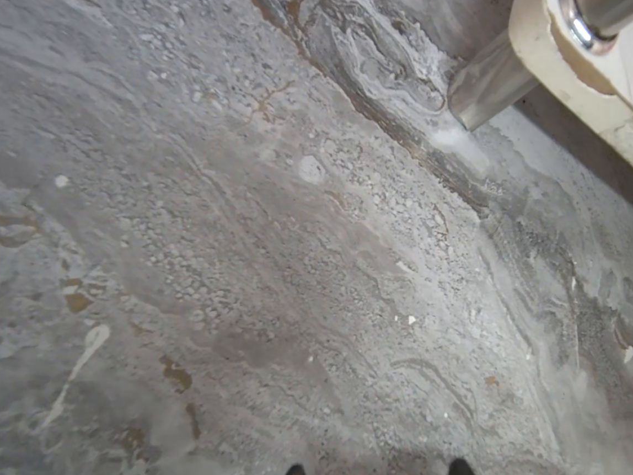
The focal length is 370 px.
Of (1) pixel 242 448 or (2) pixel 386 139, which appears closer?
(1) pixel 242 448

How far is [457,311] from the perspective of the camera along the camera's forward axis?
158 mm

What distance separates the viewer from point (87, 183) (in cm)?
12.5

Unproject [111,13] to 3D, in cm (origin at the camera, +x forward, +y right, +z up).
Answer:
(13.8, -6.3, 6.6)

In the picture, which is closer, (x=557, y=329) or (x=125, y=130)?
(x=125, y=130)

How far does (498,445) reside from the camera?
15.1 centimetres

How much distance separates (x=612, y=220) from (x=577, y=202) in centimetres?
3.4

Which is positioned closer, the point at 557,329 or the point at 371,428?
the point at 371,428

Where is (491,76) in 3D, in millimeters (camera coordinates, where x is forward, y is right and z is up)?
(152, 75, 63)

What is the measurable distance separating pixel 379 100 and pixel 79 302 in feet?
0.422

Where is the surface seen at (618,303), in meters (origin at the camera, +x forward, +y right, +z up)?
(0.195, 0.183, -0.037)

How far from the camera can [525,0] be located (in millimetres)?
120

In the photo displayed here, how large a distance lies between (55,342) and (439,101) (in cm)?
16.9

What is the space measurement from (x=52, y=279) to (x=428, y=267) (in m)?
0.128

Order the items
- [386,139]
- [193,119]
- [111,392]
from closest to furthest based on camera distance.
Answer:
[111,392], [193,119], [386,139]

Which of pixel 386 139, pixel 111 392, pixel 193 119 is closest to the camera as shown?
pixel 111 392

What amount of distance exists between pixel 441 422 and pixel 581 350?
3.93 inches

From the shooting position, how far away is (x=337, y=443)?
0.429ft

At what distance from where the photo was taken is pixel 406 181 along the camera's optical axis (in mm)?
162

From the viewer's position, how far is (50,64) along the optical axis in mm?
129

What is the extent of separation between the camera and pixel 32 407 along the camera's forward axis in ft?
0.362

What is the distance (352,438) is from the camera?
0.133m

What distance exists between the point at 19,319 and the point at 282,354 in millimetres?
71
